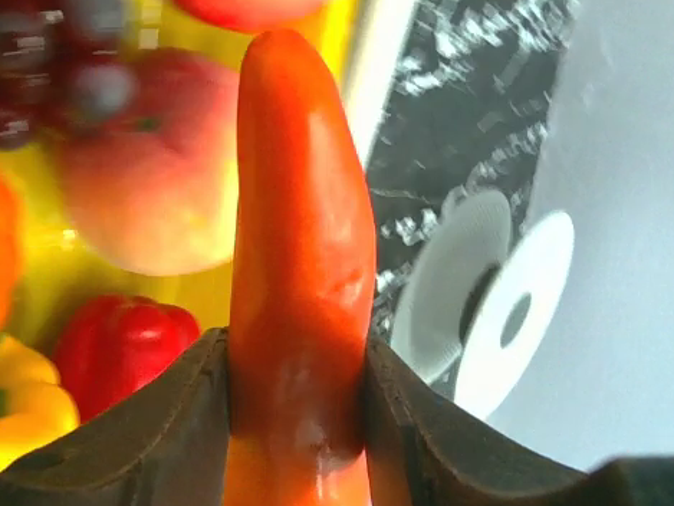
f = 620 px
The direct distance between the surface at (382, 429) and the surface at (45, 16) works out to 11 centimetres.
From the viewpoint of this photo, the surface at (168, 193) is 17 centimetres away.
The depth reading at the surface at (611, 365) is 66 centimetres.
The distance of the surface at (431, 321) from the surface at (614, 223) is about 23 centimetres.
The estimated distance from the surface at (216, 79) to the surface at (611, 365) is 61 centimetres.
